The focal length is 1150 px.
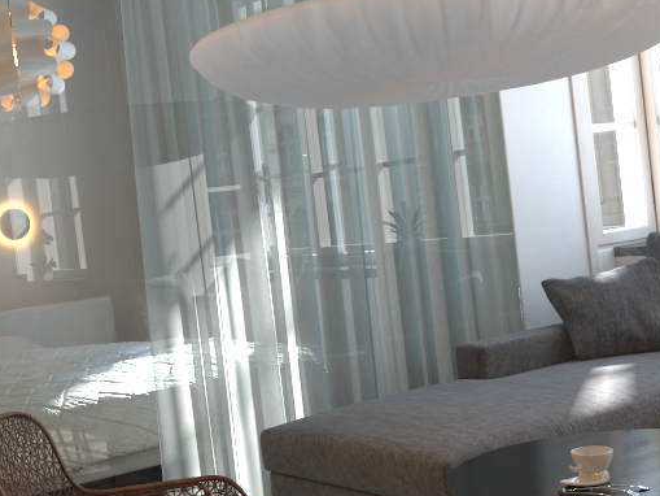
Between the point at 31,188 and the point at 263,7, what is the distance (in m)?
1.19

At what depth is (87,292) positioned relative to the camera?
388cm

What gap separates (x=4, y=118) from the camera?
3720 mm

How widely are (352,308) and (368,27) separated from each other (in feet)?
6.61

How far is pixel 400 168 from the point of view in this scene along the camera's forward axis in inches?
187

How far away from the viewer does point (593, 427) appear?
3.66m

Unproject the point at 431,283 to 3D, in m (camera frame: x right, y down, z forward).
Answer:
(0.41, 0.15, 4.82)

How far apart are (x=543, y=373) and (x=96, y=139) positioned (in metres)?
1.88

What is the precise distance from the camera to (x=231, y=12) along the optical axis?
14.0 feet

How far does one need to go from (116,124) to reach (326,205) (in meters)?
0.95

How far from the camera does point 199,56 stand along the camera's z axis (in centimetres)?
309

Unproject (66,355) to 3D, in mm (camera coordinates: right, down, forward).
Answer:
(-891, 363, 3820)

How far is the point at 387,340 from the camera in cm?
466

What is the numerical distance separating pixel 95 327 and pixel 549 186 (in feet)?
7.59

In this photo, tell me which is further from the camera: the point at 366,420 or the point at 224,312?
the point at 224,312

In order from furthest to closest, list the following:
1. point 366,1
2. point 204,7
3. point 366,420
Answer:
1. point 204,7
2. point 366,420
3. point 366,1

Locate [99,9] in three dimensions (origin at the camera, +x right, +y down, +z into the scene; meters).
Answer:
(-0.80, -0.83, 3.95)

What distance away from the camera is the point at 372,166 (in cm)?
465

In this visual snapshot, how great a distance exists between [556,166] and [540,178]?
123mm

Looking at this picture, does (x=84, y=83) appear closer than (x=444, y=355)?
Yes

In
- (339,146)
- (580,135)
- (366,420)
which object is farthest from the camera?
(580,135)

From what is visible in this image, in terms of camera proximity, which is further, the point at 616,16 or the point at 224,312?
the point at 224,312

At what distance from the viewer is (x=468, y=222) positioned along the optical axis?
496 cm
